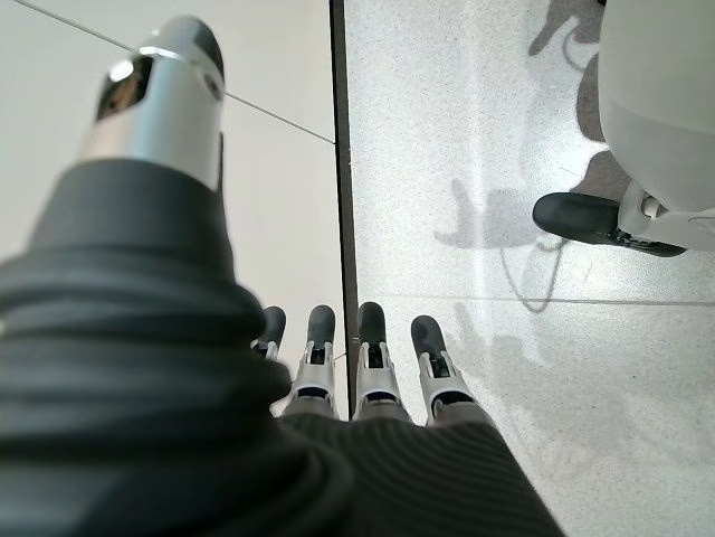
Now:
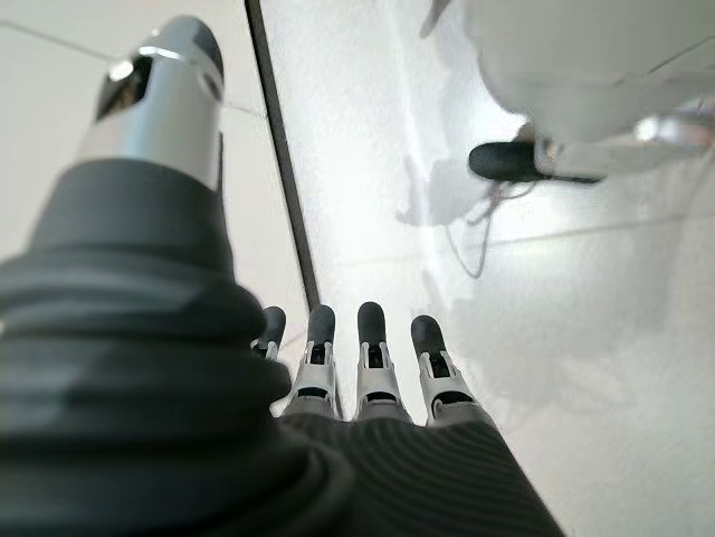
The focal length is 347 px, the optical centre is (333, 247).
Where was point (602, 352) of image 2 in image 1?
[657, 436]
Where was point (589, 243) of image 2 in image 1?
[658, 314]
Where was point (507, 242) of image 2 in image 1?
[566, 300]
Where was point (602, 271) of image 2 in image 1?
[669, 348]
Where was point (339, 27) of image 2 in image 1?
[417, 63]
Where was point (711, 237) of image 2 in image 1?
out of view
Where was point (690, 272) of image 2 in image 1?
out of view
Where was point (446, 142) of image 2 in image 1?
[512, 187]
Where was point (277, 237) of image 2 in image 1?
[327, 255]
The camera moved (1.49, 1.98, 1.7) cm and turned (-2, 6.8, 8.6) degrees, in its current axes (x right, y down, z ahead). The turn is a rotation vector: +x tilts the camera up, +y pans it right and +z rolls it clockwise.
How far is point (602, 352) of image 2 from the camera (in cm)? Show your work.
Same point in image 1: (657, 436)
Lens distortion: too large to triangulate
Depth by eye ~ 53.3 cm
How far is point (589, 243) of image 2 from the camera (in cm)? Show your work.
Same point in image 1: (658, 314)
Lens distortion: too large to triangulate
Depth by eye ~ 53.1 cm
